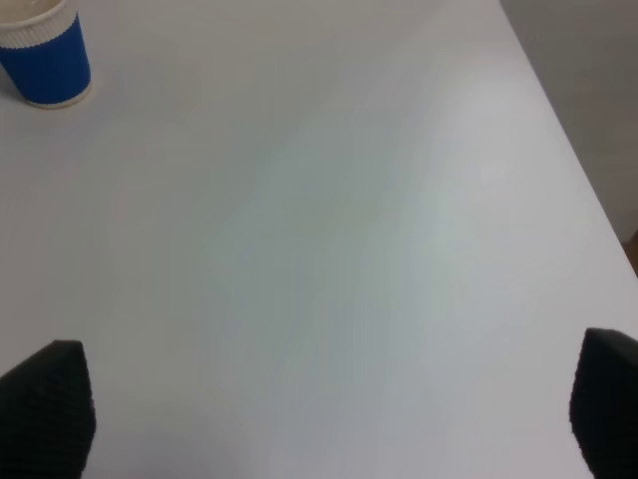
How far back from the lens is point x=439, y=393? Tell me briefly.
Answer: The camera's distance to point x=439, y=393 comes out to 35.6 cm.
Depth of point x=248, y=283 from the viewer? Use a full sentence.
Answer: Relative to the camera, point x=248, y=283 sits at a depth of 40.1 cm.
camera distance: point x=344, y=80 less than the blue cup at pixel x=43, y=60?
Answer: no
What's the range from the camera to point x=61, y=316? Tell me briefly.
Answer: The distance between the lens and point x=61, y=316 is 38.4 cm.
